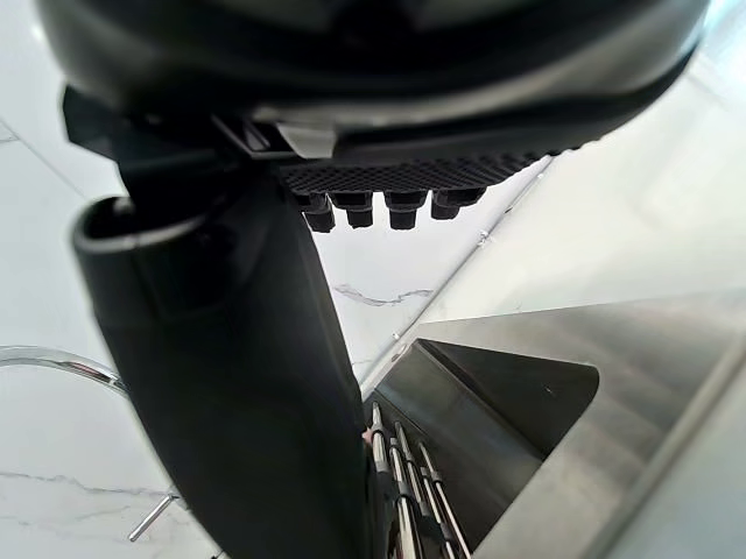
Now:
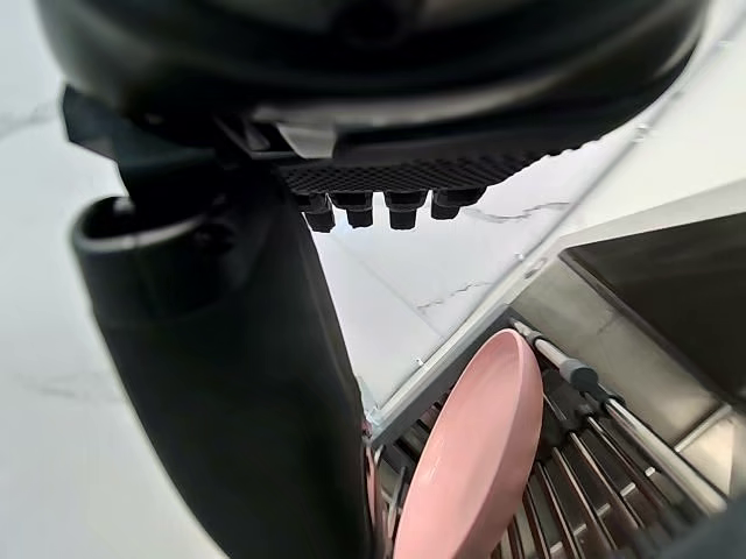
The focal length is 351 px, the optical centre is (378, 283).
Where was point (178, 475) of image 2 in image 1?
on the gripper
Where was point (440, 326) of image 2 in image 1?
hidden
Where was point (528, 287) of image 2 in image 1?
[391, 371]
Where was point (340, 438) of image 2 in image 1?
on the gripper
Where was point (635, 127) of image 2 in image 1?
[479, 230]
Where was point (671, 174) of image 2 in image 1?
[508, 267]
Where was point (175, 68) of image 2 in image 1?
on the gripper
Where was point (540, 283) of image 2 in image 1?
[400, 368]
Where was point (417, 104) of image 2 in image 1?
on the gripper
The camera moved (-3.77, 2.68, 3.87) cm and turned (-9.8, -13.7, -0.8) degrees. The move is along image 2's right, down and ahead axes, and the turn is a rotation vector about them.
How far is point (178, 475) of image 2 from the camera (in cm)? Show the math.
Match in image 1: it moves with the camera, so can't triangulate
Depth ≈ 5.6 cm
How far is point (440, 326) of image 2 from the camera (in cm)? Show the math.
Match in image 1: hidden, so can't triangulate
Depth ≈ 49.9 cm
